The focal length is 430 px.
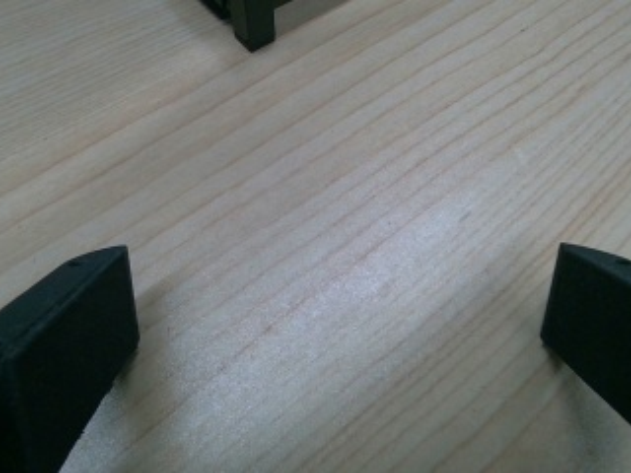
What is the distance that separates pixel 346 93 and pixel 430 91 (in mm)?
13

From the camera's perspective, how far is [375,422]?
4.5cm

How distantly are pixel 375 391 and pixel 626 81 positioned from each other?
0.200ft

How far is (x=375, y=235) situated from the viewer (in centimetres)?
5.5

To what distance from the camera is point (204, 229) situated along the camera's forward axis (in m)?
0.054

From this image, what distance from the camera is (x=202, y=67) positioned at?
6.5 cm

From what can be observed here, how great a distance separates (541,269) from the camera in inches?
2.12

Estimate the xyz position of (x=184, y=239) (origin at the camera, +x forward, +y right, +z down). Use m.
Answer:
(0.053, -0.016, 0.000)

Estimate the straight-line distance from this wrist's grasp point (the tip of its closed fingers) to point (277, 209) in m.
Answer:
0.060

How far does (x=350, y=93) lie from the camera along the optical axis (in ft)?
0.210

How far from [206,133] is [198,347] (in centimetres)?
3.0

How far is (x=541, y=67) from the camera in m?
0.068

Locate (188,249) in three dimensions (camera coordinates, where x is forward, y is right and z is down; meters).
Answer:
(0.052, -0.016, 0.002)

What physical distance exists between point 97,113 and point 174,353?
3.7cm

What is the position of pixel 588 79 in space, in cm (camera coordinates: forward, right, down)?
(6.7, 4.2, -2.4)

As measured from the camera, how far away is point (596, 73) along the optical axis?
6.8 centimetres

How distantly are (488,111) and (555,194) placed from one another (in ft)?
0.050

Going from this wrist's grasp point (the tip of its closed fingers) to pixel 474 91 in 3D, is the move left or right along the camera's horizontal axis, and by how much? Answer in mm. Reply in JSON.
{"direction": "right", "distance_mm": 20}

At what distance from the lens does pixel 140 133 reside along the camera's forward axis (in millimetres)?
59

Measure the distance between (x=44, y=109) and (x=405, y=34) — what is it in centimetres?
5.7

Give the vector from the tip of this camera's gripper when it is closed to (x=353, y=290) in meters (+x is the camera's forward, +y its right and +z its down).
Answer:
(-0.062, 0.001, -0.001)
